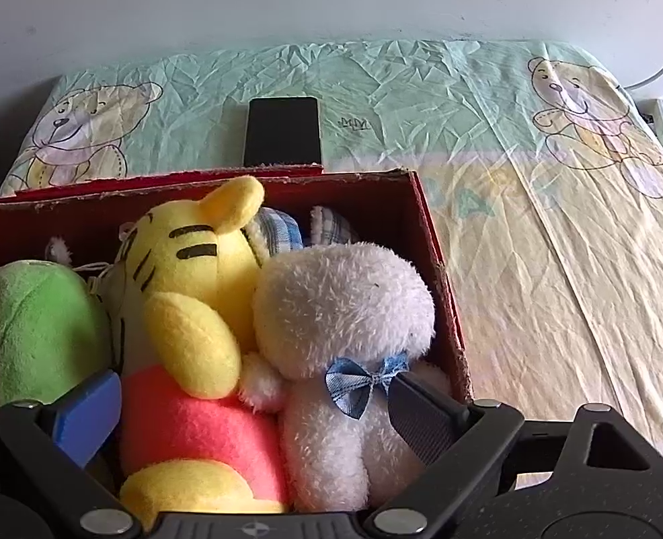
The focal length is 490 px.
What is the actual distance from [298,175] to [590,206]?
324mm

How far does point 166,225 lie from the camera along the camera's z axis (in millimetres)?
215

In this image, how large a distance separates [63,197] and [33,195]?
0.024 meters

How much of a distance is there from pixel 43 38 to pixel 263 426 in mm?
616

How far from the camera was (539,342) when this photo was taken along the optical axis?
35.8cm

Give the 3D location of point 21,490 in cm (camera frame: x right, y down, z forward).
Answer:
(-4.9, 3.7, 6.4)

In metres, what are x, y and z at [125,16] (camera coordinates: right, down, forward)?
(-0.254, -0.324, 0.541)

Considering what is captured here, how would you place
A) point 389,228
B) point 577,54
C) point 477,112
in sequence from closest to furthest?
point 389,228
point 477,112
point 577,54

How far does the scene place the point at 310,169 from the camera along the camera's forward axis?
27.6cm

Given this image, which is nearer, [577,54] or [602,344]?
[602,344]

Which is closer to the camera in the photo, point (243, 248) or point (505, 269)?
point (243, 248)

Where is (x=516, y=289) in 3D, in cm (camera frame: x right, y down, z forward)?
(15.1, 1.6, 38.7)

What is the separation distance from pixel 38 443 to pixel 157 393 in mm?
128

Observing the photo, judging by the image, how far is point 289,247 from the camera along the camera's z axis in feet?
0.798

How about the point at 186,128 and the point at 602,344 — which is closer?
the point at 602,344

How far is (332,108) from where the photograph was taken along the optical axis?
0.522 m

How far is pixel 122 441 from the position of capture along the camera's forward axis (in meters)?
0.201

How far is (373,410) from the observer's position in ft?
0.639

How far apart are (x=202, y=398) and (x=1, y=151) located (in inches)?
27.53

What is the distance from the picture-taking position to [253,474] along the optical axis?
0.575 ft

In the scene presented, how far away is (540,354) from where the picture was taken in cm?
35.2

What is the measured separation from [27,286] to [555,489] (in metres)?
0.202

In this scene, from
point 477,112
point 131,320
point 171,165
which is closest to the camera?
point 131,320
